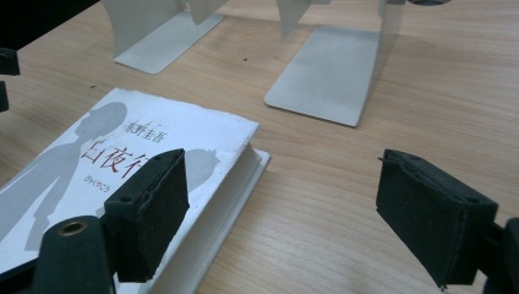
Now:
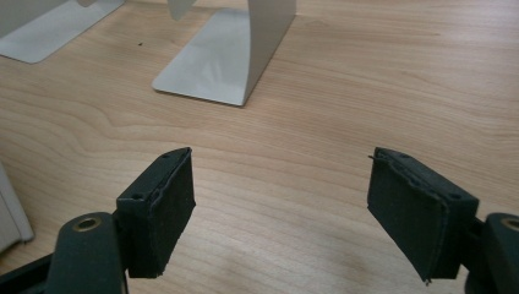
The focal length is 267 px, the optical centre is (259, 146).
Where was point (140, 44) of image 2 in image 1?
[245, 59]
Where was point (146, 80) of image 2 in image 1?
[257, 94]
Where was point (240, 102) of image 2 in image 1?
[355, 122]
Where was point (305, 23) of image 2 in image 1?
[409, 43]
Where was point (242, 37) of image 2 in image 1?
[346, 56]
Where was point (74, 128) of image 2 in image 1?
hidden
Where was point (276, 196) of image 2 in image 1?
hidden
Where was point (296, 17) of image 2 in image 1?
[399, 37]
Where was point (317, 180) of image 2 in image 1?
hidden
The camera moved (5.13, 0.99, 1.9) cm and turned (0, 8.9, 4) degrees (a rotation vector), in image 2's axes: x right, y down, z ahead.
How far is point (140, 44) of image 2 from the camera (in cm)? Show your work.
Match in image 1: (245, 59)
Lens distortion: small
With the camera's turn undone = (245, 59) rotated by (0, -8.9, -4) degrees = (197, 60)
Disparity in x = 197 - 140 = 57 px
Pixels from centre = 197 - 259 = -62 px
Depth = (focal length * move right - pixels from centre * move ahead) / disparity = (267 * 5.13 - (-62) * 1.9) / 57 = (1369.71 - (-117.8)) / 57 = 1487.51 / 57 = 26.1 cm
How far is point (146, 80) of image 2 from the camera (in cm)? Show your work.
Match in image 1: (257, 94)
Lens distortion: small
With the camera's turn undone = (257, 94) rotated by (0, -8.9, -4) degrees = (211, 95)
Disparity in x = 211 - 146 = 65 px
Pixels from centre = 211 - 259 = -48 px
Depth = (focal length * move right - pixels from centre * move ahead) / disparity = (267 * 5.13 - (-48) * 1.9) / 65 = (1369.71 - (-91.2)) / 65 = 1460.91 / 65 = 22.5 cm
